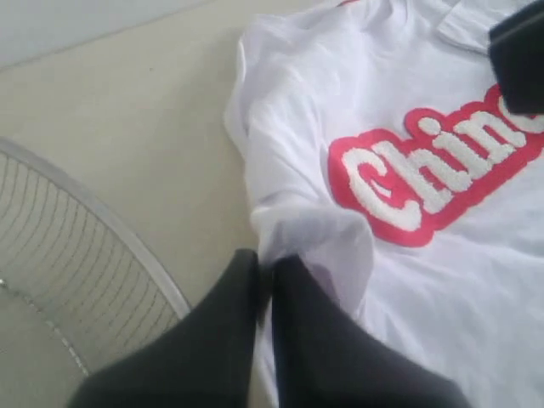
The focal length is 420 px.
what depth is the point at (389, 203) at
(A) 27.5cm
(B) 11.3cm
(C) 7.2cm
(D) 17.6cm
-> A
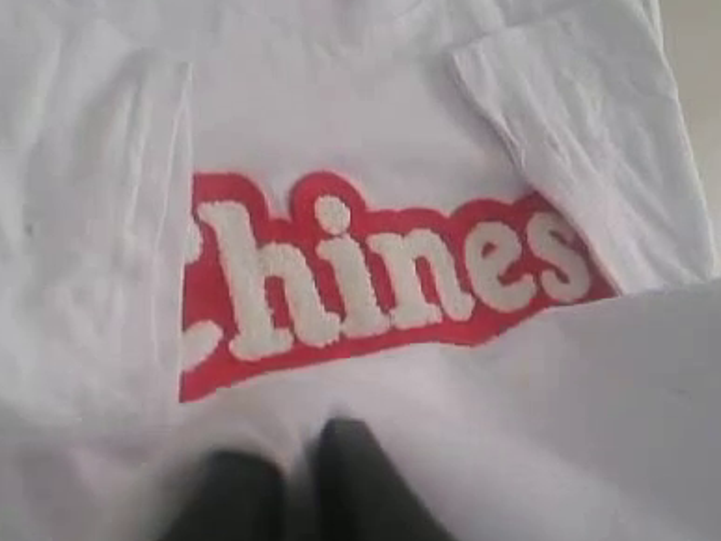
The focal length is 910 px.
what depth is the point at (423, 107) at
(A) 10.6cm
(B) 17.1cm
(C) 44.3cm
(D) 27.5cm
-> C
